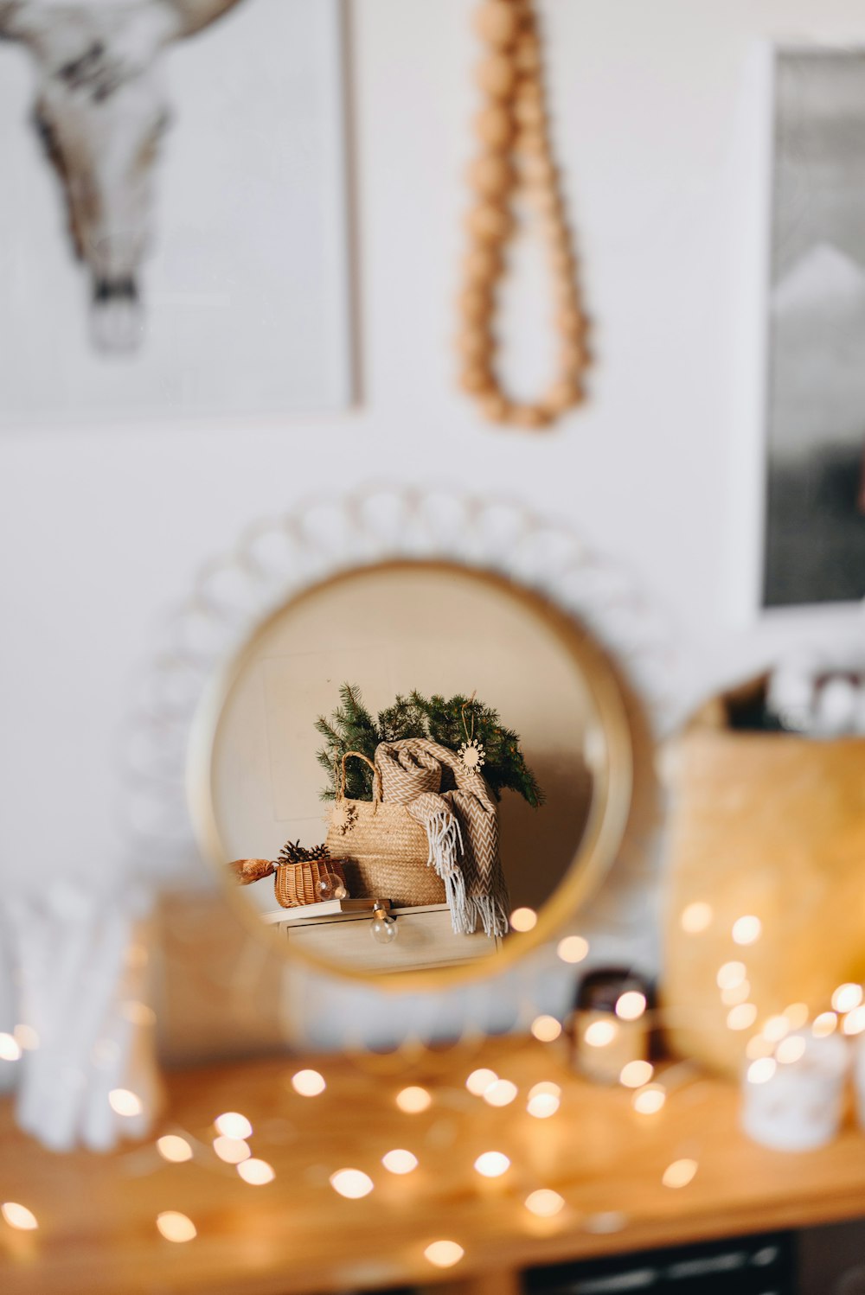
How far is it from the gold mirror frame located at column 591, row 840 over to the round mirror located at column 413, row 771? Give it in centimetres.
About 15.4 cm.

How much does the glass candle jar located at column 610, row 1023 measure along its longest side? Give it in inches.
Around 3.5 in long.

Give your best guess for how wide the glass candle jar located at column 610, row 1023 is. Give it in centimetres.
About 5.9 cm.

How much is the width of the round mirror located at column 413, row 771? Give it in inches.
Around 13.0 in, I'd say.

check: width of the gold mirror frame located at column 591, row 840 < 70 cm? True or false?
true

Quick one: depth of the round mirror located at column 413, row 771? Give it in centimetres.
Roughly 99.5 cm from the viewpoint.

